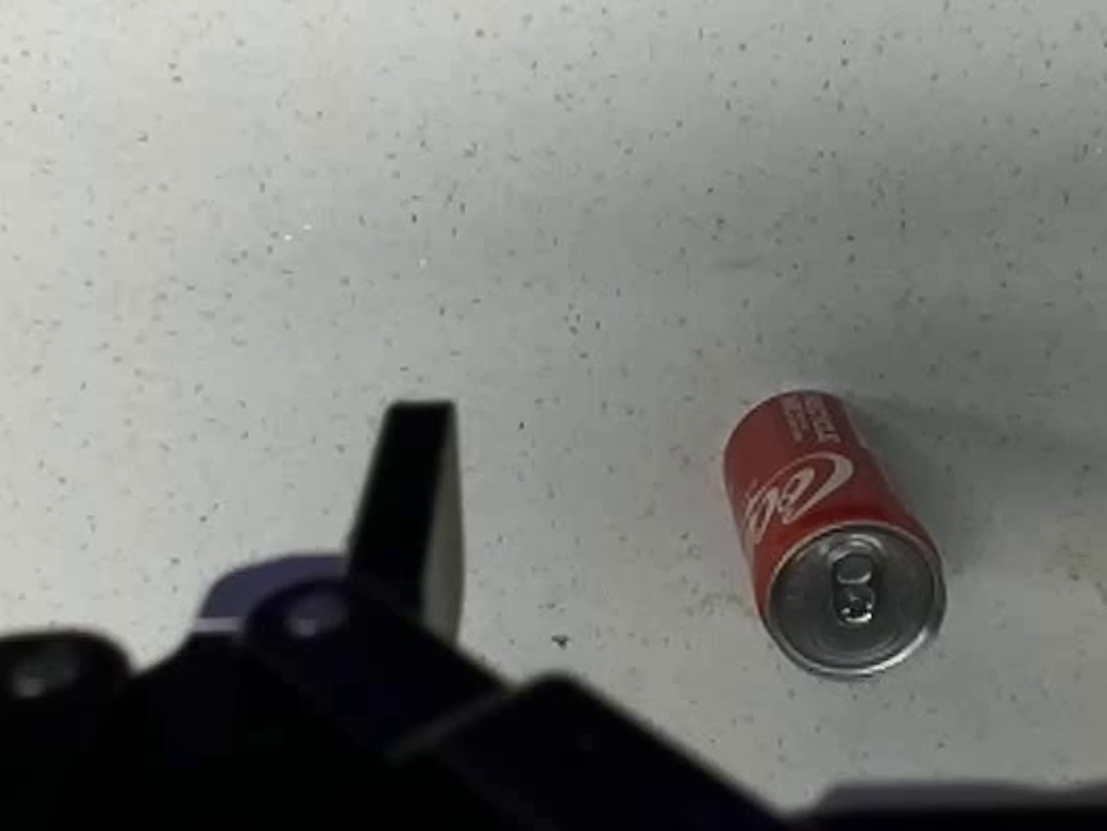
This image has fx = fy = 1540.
<question>0.02 meters: is the can wider than that? Return a boolean.</question>
<answer>true</answer>
